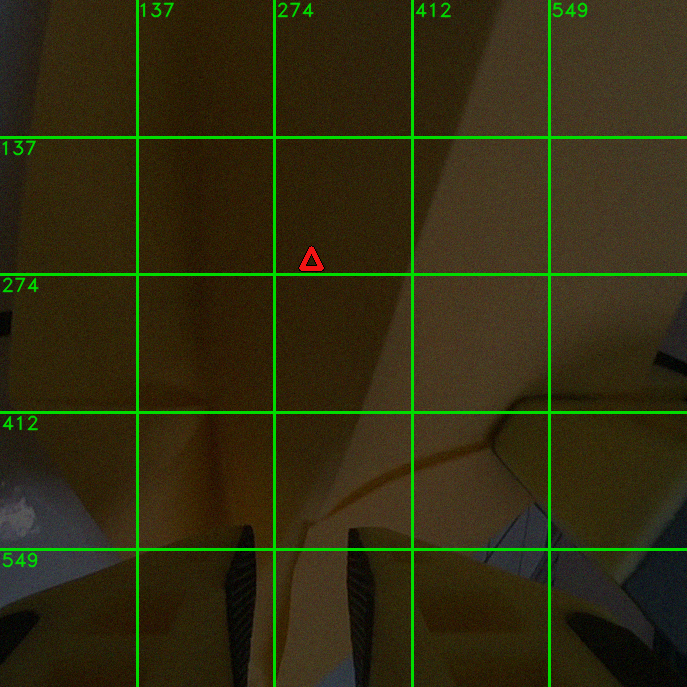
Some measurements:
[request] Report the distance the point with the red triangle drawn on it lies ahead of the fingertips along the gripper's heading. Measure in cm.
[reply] about 2.4 centimetres
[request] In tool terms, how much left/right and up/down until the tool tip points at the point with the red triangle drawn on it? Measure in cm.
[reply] 0.1 centimetres to the right and 4.3 centimetres up
